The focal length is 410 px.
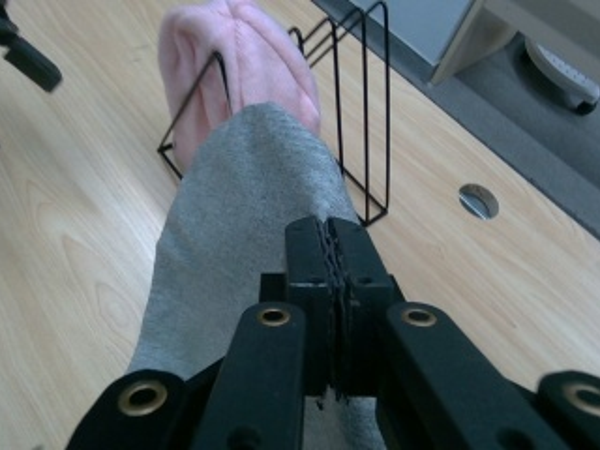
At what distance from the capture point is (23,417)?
0.896ft

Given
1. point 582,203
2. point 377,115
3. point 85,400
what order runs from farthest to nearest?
point 582,203 > point 377,115 > point 85,400

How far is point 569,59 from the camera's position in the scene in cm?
123.3

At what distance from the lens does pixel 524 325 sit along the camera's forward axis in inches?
15.73

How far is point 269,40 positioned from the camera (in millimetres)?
244

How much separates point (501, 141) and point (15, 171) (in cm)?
150.7

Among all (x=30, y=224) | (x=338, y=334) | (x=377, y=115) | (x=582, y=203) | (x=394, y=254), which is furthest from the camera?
(x=582, y=203)

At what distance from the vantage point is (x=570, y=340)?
40.2 cm

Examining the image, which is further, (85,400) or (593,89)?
(593,89)

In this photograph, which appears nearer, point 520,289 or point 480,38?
point 520,289

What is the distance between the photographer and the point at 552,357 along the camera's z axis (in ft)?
1.272

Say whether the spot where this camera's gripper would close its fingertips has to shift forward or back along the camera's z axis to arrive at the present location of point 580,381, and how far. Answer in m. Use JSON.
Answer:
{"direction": "back", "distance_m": 0.057}

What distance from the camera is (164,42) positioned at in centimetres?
27.3

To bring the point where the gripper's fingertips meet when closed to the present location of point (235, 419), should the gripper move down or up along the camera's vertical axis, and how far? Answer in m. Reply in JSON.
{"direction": "down", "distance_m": 0.016}

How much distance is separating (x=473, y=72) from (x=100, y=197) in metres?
1.700

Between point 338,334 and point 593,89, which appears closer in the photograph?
point 338,334

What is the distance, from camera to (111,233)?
14.14 inches

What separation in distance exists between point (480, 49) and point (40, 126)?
1715 millimetres

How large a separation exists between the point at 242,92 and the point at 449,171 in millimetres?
328

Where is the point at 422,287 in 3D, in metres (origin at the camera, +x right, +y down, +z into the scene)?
(0.118, 0.061, 0.398)

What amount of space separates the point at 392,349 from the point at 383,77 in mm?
554

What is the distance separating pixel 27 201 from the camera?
0.358 metres

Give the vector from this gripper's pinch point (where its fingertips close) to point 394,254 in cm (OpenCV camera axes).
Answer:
(8.9, 2.3, 30.0)

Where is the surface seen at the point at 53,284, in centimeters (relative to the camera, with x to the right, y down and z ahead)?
(-20.2, 4.8, 32.5)

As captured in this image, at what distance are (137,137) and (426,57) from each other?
1.409 metres

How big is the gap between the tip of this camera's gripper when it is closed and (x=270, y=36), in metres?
0.180

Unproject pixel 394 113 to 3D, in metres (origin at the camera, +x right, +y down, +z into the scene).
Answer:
(0.121, -0.144, 0.528)
